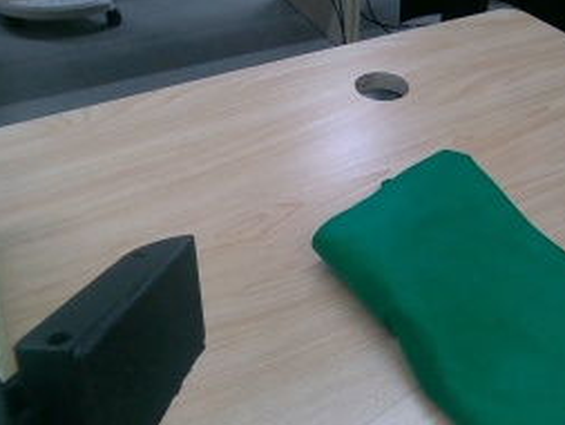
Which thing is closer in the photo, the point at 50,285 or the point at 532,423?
the point at 532,423

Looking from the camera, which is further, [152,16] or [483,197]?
[152,16]

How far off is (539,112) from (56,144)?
0.39 m

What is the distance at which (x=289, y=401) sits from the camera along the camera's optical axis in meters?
0.23

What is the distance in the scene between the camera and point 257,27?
72.09 inches

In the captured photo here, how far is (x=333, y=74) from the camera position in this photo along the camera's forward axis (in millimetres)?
450

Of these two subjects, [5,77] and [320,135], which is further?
[5,77]

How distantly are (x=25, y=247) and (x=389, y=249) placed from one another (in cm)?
21.9

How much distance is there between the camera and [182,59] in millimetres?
1678

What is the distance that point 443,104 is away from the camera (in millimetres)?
409

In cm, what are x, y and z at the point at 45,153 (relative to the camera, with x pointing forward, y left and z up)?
(38.4, 17.0, 4.3)

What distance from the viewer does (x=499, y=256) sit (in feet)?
0.83

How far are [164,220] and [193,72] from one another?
54.25 inches

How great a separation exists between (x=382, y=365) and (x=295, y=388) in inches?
1.78

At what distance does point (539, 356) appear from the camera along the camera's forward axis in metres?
0.22

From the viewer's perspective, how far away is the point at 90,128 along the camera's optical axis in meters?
0.41

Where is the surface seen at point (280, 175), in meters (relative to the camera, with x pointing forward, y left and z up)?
(0.353, 0.000, 0.026)

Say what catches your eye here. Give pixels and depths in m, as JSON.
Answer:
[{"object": "cloth", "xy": [476, 296], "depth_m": 0.236}]
